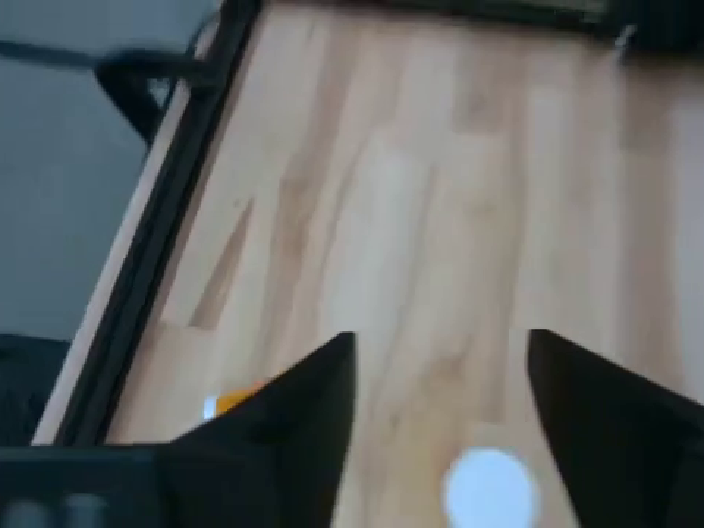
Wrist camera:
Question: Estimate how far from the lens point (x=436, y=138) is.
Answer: 37.2 centimetres.

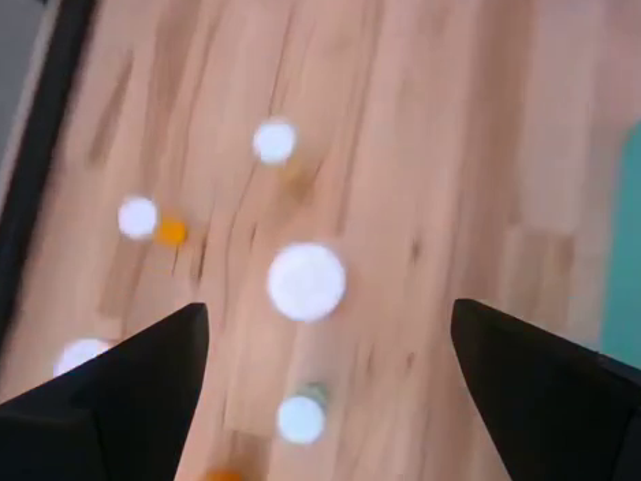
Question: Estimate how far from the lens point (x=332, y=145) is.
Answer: 33.0 centimetres.

